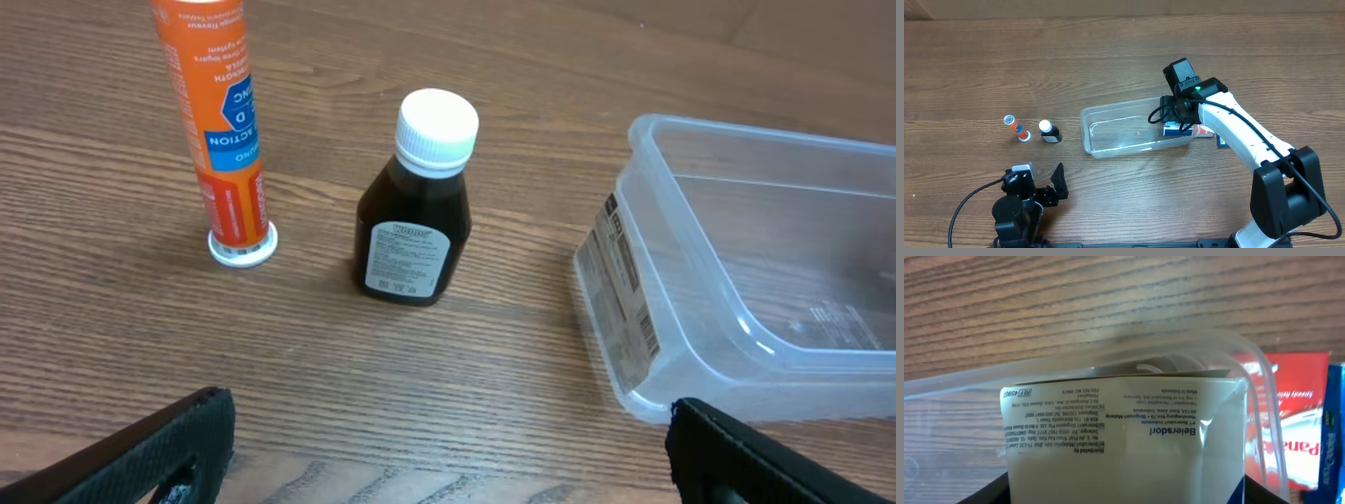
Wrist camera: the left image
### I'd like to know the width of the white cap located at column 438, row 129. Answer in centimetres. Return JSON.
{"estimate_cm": 2.7}

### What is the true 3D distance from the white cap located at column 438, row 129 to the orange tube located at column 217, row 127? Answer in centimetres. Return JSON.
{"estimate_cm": 8.3}

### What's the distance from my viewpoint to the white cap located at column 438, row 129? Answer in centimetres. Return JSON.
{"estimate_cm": 15.9}

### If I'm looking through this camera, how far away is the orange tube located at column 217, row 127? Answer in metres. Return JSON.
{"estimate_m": 0.169}

